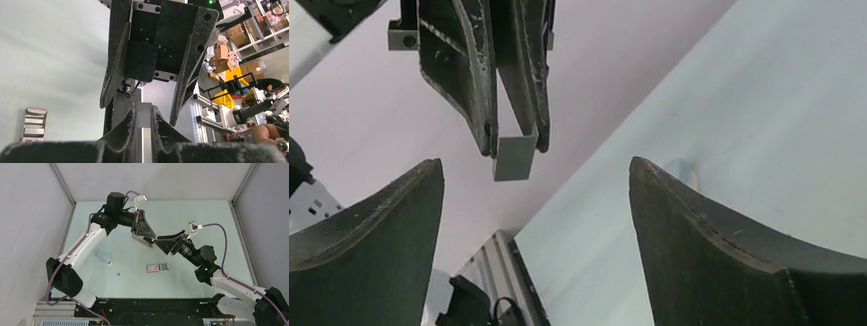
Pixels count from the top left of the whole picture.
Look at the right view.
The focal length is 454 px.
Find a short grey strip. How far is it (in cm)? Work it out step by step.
Location: (516, 160)
Edges: (496, 155), (532, 160)
Apparent size = sqrt((532 - 496)**2 + (160 - 155)**2) = 36 px
Physical size ~ 1.3 cm
Distance = focal length * physical size / apparent size = 454 * 1.3 / 36 = 16.4 cm
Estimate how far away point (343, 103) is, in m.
0.702
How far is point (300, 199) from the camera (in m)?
0.389
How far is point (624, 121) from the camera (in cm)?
78.1
